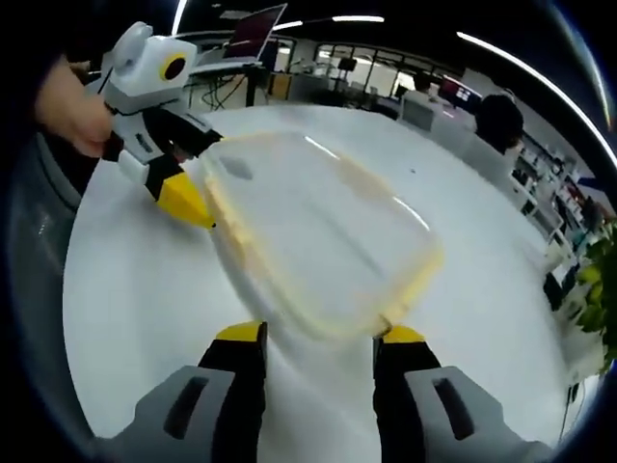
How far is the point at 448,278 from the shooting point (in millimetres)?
189

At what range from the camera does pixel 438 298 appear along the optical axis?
0.551 ft

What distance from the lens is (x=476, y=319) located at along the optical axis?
155 mm

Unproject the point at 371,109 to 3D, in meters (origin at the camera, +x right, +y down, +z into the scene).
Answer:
(1.248, -2.826, 3.870)

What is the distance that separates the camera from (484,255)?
23.7 cm

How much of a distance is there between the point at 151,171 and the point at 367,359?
7.87 inches

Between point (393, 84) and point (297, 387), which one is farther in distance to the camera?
point (393, 84)

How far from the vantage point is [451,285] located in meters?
0.183

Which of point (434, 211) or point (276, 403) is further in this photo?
point (434, 211)

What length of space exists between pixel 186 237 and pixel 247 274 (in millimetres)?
71

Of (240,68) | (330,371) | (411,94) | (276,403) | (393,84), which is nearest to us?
(276,403)

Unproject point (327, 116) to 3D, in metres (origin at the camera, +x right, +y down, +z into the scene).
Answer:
(0.035, -0.375, 0.569)

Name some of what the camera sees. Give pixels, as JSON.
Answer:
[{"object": "container", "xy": [318, 231]}]

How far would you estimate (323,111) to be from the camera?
620mm

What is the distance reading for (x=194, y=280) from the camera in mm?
135

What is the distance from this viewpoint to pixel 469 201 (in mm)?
368

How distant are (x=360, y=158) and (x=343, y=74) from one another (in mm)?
5353
